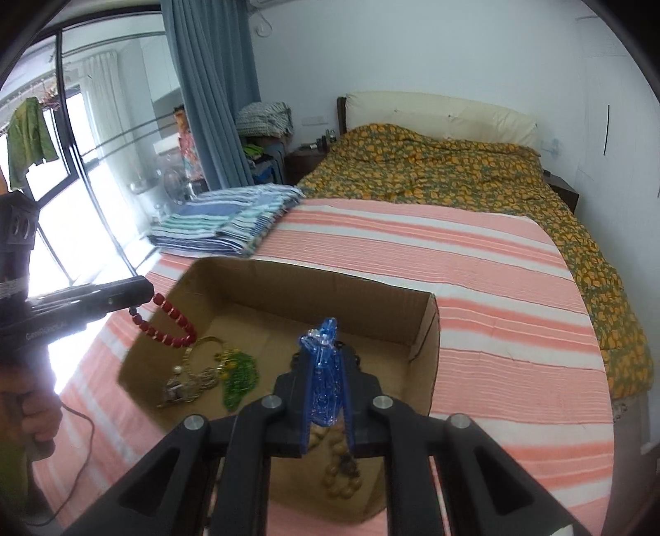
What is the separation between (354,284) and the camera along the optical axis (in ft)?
0.772

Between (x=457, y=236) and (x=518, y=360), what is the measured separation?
260 mm

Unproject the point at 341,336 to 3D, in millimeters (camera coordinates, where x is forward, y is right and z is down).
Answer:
(290, 19, 60)

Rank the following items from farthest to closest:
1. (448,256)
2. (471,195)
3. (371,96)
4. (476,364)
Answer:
(371,96), (471,195), (448,256), (476,364)

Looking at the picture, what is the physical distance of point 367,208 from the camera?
0.519 metres

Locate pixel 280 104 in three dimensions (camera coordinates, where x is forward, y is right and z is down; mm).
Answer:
(1890, -415, -1666)

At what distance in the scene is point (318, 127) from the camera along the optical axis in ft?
6.718

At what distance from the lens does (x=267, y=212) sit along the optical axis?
47.2cm

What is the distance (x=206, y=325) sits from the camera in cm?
32.8

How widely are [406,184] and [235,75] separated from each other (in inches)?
70.95

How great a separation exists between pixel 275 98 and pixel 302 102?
0.286 metres

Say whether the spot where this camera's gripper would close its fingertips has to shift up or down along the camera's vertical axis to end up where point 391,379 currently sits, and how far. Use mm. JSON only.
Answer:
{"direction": "down", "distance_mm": 62}

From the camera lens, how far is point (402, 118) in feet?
5.268

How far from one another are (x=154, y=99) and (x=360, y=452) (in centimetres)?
310.0

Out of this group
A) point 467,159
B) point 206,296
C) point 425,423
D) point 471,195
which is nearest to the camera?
point 425,423

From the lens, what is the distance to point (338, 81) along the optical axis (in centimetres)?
166.2

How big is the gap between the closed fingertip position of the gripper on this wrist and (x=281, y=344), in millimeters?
179

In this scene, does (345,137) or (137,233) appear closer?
(345,137)

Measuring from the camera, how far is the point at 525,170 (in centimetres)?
126.8

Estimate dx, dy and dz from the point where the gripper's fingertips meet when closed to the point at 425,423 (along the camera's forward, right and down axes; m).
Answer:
(-0.064, 0.030, 0.006)

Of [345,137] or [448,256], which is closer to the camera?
[448,256]

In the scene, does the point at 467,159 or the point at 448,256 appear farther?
the point at 467,159

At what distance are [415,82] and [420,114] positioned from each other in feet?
1.052

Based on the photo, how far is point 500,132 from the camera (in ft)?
4.509

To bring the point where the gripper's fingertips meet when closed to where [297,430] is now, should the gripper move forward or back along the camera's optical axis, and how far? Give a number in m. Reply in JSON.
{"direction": "back", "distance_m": 0.064}

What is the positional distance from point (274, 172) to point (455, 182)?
1.498 metres

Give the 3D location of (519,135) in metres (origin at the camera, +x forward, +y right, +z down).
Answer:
(1.313, 1.555, -1.197)
